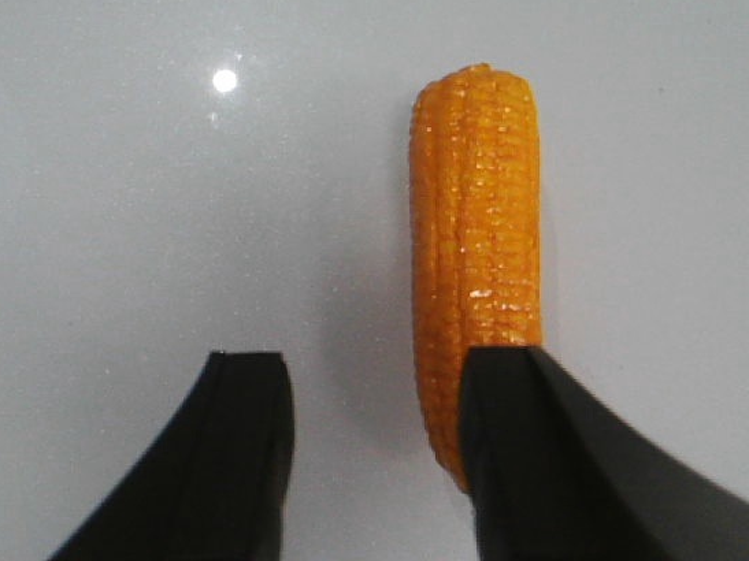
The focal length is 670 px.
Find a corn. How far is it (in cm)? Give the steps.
Location: (473, 153)
Endpoints: (413, 278), (538, 277)
Size in the image = √((538 - 413)² + (278 - 277)²) = 125 px
True size ≈ 3.8 cm
Depth = focal length · true size / size in the image = 670 · 3.8 / 125 = 20.4 cm
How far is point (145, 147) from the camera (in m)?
0.263
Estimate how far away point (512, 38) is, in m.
0.277
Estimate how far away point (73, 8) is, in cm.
28.4
